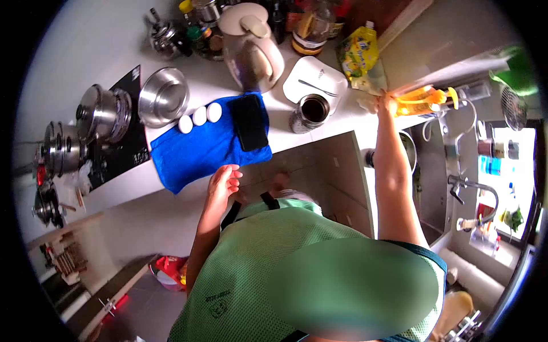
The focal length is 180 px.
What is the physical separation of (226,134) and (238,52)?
0.832 ft

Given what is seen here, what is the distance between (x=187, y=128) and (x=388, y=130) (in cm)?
53.9

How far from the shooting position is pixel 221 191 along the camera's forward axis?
1.216ft

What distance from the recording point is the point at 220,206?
372mm

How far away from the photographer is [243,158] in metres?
0.486

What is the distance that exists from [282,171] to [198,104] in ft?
2.989

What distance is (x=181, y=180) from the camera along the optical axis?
498 mm

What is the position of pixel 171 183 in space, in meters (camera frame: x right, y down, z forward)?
(-0.355, 0.065, 0.495)

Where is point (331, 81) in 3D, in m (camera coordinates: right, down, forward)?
(0.151, -0.244, 0.467)

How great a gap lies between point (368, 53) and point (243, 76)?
1.064 feet

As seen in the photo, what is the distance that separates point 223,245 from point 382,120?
45.5 cm

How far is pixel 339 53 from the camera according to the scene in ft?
1.497

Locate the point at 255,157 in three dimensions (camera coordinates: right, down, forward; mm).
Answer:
(-69, -16, 488)

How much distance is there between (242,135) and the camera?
0.475m

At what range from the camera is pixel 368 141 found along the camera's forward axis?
1.660ft

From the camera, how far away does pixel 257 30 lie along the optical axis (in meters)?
0.206

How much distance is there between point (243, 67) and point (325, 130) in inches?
11.56

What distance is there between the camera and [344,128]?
0.504m
